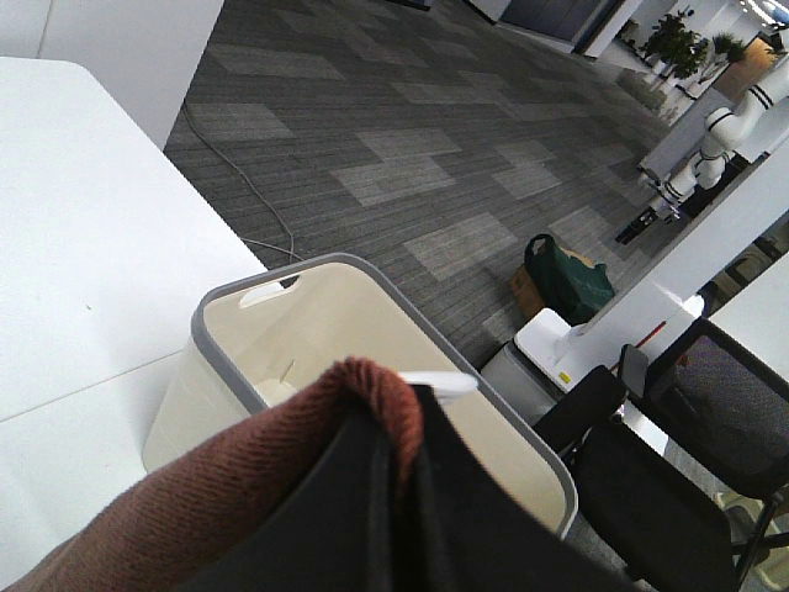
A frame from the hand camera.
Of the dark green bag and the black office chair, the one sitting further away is the dark green bag.
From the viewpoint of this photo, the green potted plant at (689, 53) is 6653 millimeters away.
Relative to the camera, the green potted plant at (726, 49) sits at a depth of 6362 millimeters.
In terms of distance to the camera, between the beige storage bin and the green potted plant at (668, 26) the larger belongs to the green potted plant.
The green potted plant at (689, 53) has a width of 325 millimeters.
